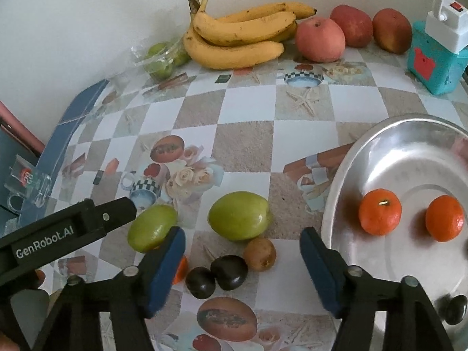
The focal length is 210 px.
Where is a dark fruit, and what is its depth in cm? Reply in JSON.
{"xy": [229, 269], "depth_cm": 14.2}
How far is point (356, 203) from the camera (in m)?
0.148
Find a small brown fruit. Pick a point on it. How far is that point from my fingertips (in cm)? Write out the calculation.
Where the fingertips would meet: pixel (242, 233), depth ≈ 12.9 cm
Small brown fruit: pixel (259, 254), depth ≈ 14.0 cm
Ahead = object depth - fingertip depth = 14.0 - 12.9 = 1.1 cm
Right of the fingertips ≈ 1.2 cm
Down from the fingertips ≈ 1.9 cm
Straight-line distance = sqrt(ahead^2 + right^2 + down^2) = sqrt(1.1^2 + 1.2^2 + 1.9^2) = 2.5 cm
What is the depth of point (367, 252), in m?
0.135
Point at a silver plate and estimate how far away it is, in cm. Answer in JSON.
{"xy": [416, 156], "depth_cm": 15.0}
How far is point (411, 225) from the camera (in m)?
0.131
